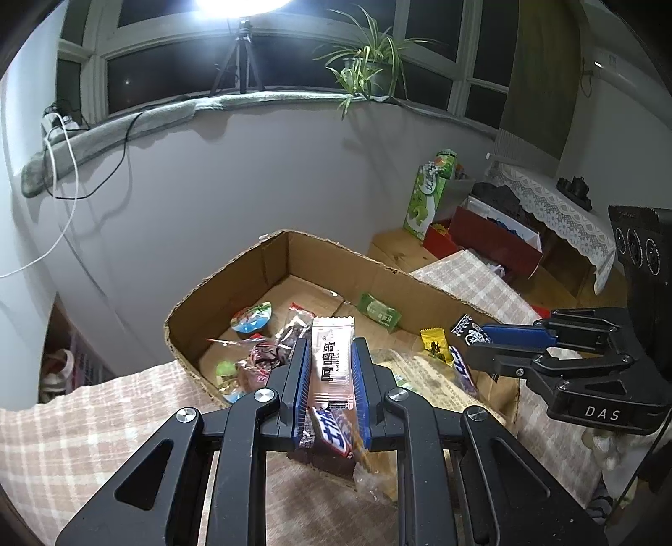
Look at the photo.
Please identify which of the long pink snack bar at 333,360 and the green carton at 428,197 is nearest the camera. The long pink snack bar
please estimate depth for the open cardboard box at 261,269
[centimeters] Around 25.2 cm
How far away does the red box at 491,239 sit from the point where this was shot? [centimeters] Around 64.0 cm
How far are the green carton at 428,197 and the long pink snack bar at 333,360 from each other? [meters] Around 0.773 m
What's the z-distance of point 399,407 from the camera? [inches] Around 2.8 in
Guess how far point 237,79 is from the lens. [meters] Around 0.399 m
